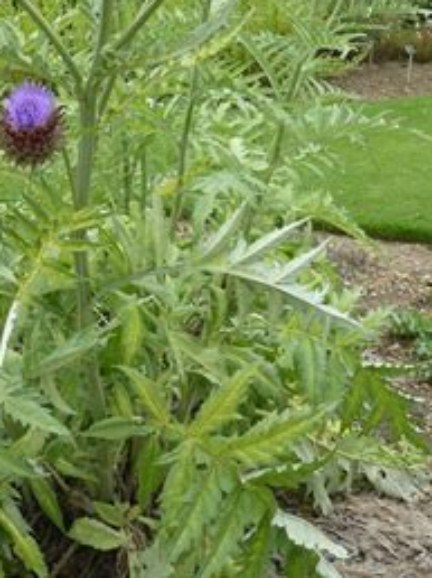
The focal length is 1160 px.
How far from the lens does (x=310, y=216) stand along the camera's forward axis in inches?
95.5

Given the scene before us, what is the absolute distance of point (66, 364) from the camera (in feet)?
6.28

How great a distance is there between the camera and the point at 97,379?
202cm

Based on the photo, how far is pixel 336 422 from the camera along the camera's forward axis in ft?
7.90

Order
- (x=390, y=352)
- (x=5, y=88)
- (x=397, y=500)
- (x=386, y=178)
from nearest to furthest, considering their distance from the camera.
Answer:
(x=5, y=88) < (x=397, y=500) < (x=390, y=352) < (x=386, y=178)

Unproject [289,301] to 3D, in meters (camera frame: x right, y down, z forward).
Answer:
(0.12, 0.02, 2.00)

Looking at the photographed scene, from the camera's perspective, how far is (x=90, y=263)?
6.97ft

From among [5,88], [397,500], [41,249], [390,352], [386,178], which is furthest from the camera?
[386,178]

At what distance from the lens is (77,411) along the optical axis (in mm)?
2090

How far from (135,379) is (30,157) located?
37 centimetres

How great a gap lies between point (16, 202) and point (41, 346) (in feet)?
1.02

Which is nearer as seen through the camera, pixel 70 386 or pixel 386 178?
pixel 70 386

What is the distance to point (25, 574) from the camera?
2161 mm

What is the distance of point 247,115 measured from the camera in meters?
3.06

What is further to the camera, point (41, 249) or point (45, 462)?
point (45, 462)

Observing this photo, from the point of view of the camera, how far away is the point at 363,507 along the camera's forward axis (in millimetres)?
2634

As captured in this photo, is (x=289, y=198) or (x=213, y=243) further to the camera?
(x=289, y=198)

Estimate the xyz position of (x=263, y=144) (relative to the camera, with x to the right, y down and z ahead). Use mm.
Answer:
(138, -424, 3404)

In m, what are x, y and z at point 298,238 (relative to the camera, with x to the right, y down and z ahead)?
(0.19, -0.12, 2.73)

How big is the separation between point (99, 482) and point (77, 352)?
435 mm

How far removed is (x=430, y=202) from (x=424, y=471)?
2.35 m

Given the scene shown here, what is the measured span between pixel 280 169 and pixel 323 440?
1.90 ft

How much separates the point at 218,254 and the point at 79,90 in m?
0.40
